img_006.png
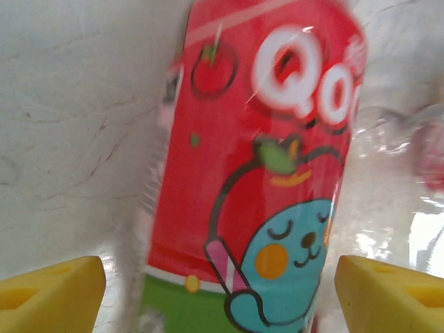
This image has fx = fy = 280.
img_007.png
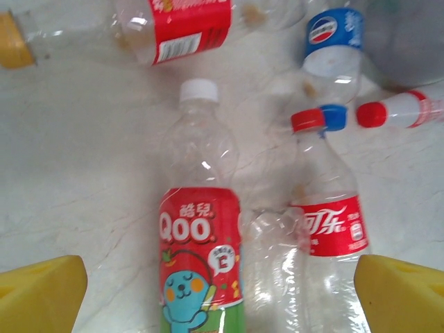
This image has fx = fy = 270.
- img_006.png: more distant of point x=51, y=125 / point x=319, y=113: Point x=51, y=125
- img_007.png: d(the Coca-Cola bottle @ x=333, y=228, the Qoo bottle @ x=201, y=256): 11.9 cm
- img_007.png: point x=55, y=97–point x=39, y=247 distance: 10.9 cm
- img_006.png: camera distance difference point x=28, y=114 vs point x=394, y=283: 2.6 cm
